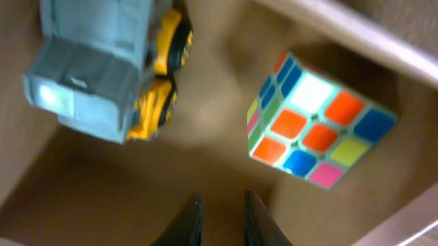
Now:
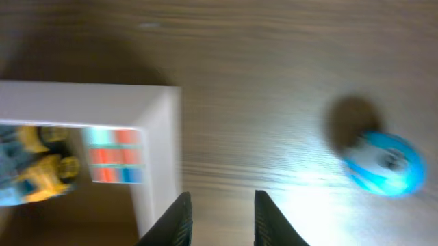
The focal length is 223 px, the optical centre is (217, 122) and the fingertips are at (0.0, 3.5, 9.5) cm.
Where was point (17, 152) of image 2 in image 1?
[150, 64]
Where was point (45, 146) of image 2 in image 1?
[168, 67]
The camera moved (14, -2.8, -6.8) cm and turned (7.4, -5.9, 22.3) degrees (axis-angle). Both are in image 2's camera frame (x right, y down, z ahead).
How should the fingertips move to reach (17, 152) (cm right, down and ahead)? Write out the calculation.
Match in image 1: (150, 64)
Lens distortion: small
Corrected for the turn = (150, 64) rotated by (-7.4, 5.9, -22.3) degrees = (164, 118)
Shift in x = 164 - 17 = 147 px
Pixels from centre = 164 - 217 = -53 px
Depth = (focal length × move right - pixels from centre × move ahead) / shift = (223 × 14 - (-53) × (-6.8)) / 147 = (3122 - 360.4) / 147 = 2761.6 / 147 = 18.8 cm
Right of the camera ≈ -17.1 cm
Down from the camera ≈ 2.6 cm
From the fingertips = (right, down, depth) - fingertips = (-17.1, 2.6, 18.8) - (0.0, 3.5, 9.5) = (-17.1, -0.9, 9.3) cm
If I closed now, would that point be between the fingertips? no
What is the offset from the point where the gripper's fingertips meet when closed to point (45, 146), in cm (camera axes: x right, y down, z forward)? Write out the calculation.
Match in image 1: (168, 67)
Lens distortion: small
Corrected for the turn = (168, 67) rotated by (-7.4, 5.9, -22.3) degrees = (181, 114)
Shift in x = 181 - 45 = 136 px
Pixels from centre = 181 - 217 = -36 px
Depth = (focal length × move right - pixels from centre × move ahead) / shift = (223 × 14 - (-36) × (-6.8)) / 136 = (3122 - 244.8) / 136 = 2877.2 / 136 = 21.2 cm
Right of the camera ≈ -16.5 cm
Down from the camera ≈ 2.4 cm
From the fingertips = (right, down, depth) - fingertips = (-16.5, 2.4, 21.2) - (0.0, 3.5, 9.5) = (-16.5, -1.1, 11.7) cm
If I closed now, would that point be between the fingertips? no
